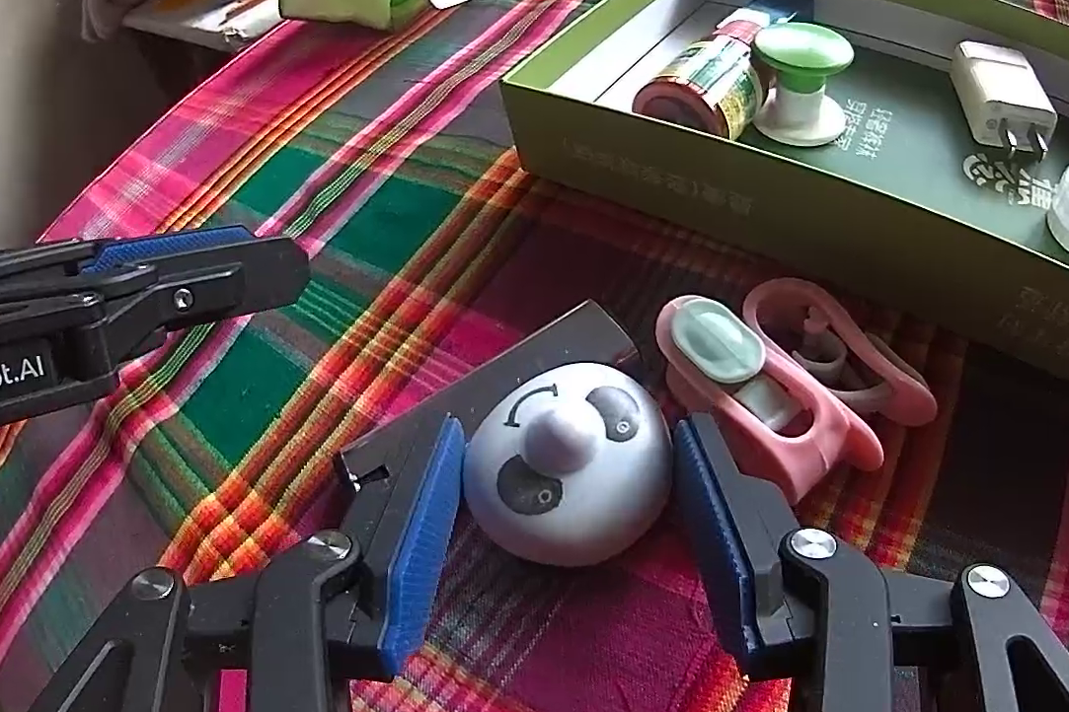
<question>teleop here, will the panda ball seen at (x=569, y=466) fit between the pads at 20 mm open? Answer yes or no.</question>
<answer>no</answer>
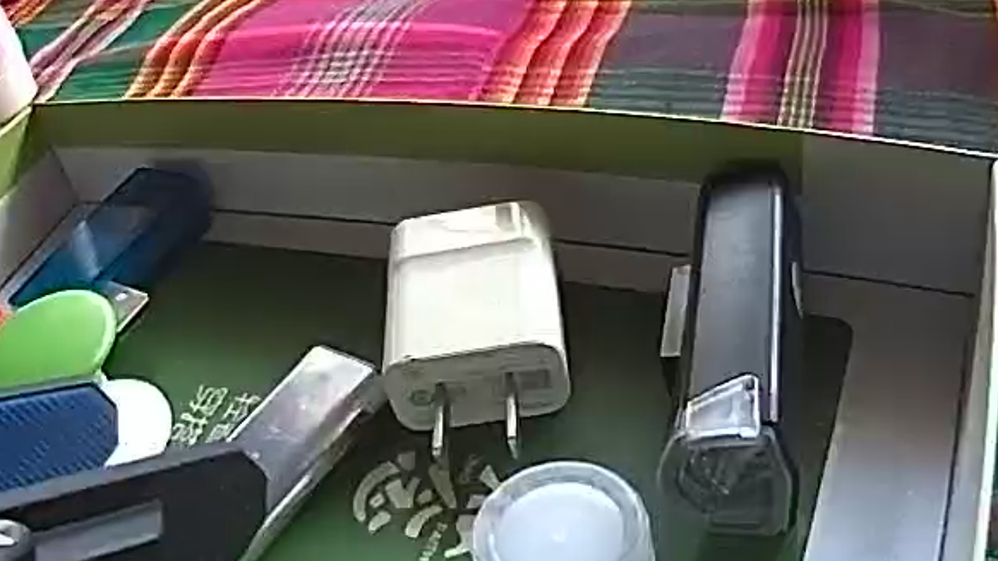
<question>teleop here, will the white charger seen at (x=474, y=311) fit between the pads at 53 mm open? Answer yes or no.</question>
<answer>yes</answer>
